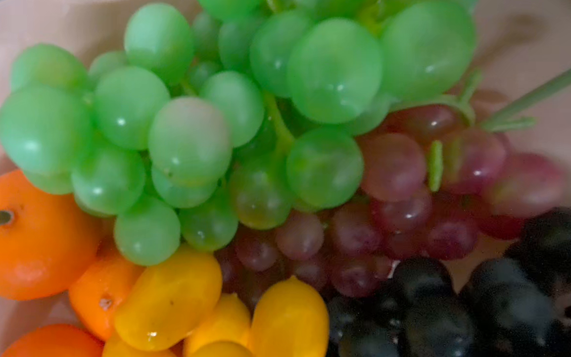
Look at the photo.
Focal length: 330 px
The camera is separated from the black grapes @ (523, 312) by 9.1 cm.
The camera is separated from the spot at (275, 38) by 7.8 cm.
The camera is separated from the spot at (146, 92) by 7.0 cm.
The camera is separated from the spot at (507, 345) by 9.2 cm.
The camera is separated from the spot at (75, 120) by 6.3 cm.
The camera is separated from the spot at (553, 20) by 10.4 cm.
